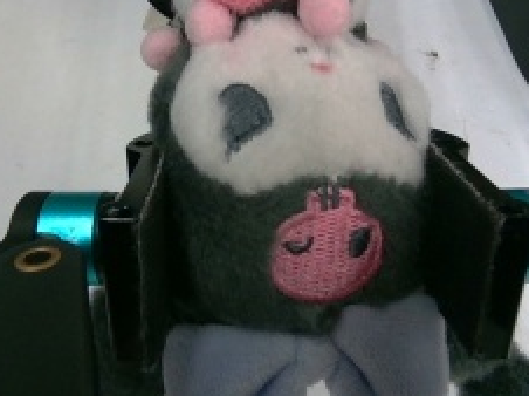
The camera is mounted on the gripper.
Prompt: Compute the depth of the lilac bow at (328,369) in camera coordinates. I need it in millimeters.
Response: Close to 69 mm.

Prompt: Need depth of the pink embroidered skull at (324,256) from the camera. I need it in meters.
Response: The depth is 0.065 m.

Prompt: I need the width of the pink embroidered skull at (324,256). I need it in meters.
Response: Around 0.015 m, I'd say.

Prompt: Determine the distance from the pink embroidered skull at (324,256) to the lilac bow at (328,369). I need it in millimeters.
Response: 16 mm or so.

